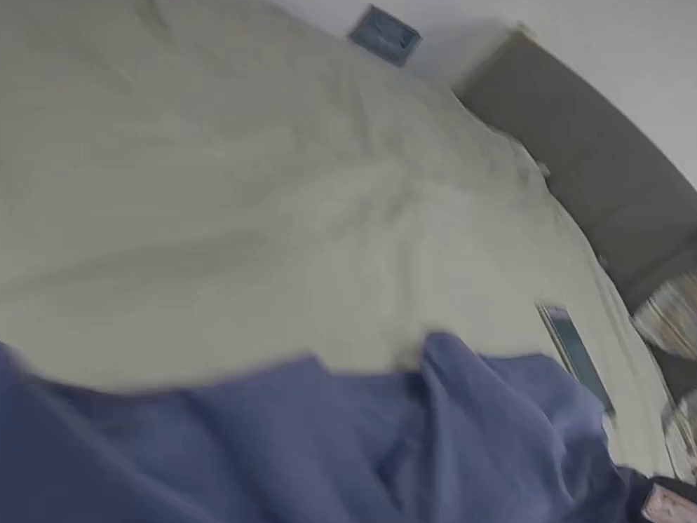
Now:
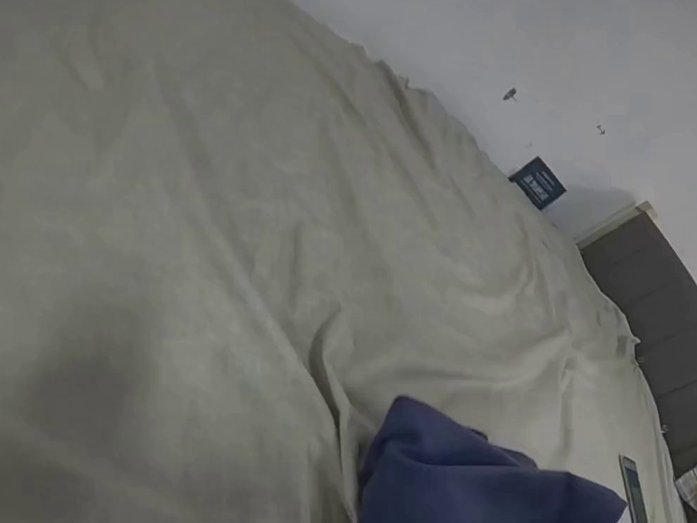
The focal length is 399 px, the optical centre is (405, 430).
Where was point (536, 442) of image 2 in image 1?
[334, 317]
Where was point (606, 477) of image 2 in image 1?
[519, 336]
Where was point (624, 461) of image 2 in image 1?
[547, 310]
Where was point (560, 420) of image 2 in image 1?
[394, 275]
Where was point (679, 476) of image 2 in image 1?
[634, 314]
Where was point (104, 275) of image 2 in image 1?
out of view
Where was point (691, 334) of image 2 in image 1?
[607, 147]
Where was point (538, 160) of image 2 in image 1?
[373, 10]
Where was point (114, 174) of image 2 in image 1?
out of view
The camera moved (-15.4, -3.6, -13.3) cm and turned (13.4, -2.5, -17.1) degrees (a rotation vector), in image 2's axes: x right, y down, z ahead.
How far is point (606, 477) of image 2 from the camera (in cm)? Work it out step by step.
In image 1: (519, 336)
Lens distortion: too large to triangulate
Depth by eye ≈ 52.7 cm
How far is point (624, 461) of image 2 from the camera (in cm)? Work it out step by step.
In image 1: (547, 310)
Lens distortion: too large to triangulate
Depth by eye ≈ 61.1 cm
